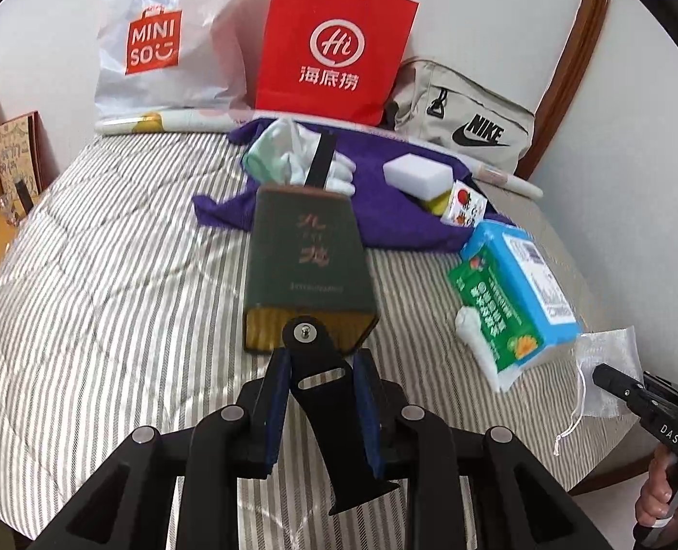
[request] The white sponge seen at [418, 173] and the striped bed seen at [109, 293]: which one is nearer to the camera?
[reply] the striped bed
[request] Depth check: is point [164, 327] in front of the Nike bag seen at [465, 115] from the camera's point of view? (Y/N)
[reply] Y
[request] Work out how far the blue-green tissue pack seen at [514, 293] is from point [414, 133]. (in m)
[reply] ~0.373 m
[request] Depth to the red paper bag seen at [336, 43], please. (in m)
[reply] ~0.360 m
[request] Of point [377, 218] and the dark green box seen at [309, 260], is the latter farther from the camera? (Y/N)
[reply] N
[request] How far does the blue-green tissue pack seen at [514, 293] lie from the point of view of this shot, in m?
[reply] ~0.244 m
